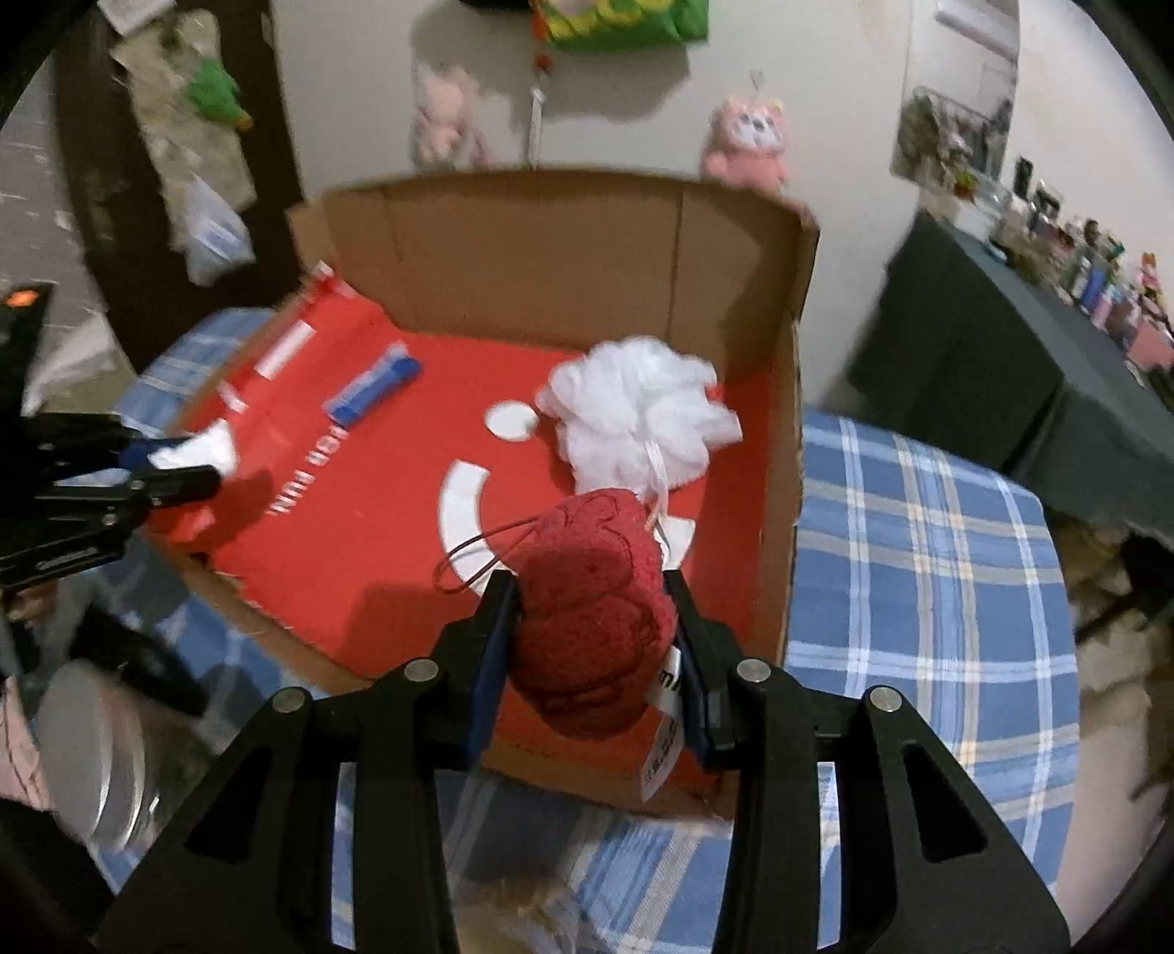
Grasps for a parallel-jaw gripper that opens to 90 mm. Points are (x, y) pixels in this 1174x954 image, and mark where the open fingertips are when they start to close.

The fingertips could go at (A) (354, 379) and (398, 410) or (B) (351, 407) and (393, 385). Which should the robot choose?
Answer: A

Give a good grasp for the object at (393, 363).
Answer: [[324, 424], [424, 361]]

